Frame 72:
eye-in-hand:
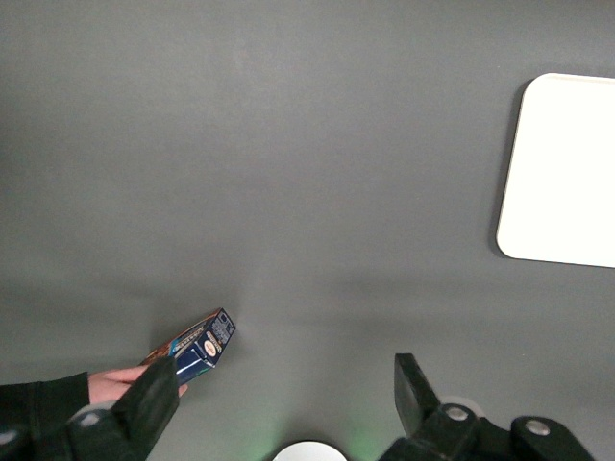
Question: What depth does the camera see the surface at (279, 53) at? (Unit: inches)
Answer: 18.1 inches

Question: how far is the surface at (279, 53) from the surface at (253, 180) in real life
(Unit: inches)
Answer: 6.4 inches

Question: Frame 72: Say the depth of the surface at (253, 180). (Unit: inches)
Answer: 20.1 inches

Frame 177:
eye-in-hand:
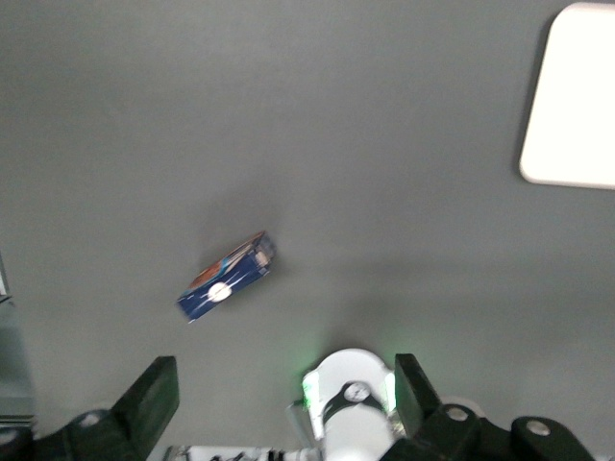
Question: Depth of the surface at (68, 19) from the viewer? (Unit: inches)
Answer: 19.2 inches

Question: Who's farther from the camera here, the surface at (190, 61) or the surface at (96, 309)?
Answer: the surface at (96, 309)

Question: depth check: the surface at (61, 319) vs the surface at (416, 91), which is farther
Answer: the surface at (61, 319)

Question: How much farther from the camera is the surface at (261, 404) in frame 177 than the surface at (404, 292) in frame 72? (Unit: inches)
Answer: 4.4 inches

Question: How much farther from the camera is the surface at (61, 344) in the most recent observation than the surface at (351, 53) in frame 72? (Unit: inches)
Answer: 7.0 inches

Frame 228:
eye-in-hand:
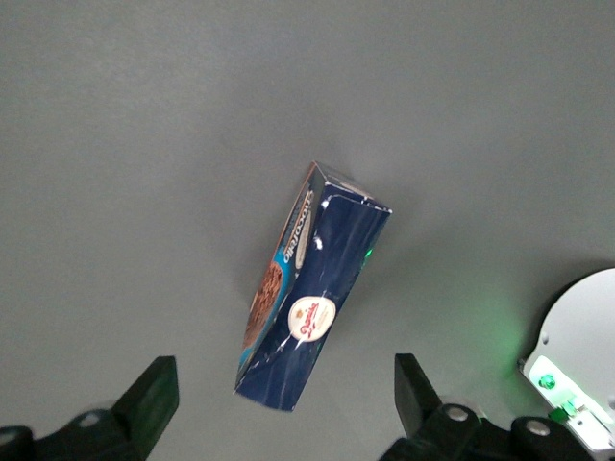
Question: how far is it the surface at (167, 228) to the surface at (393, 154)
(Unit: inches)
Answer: 7.6 inches

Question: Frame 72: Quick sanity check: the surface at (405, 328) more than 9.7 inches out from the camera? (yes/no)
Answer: yes

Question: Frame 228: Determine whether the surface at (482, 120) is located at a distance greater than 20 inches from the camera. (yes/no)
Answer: no

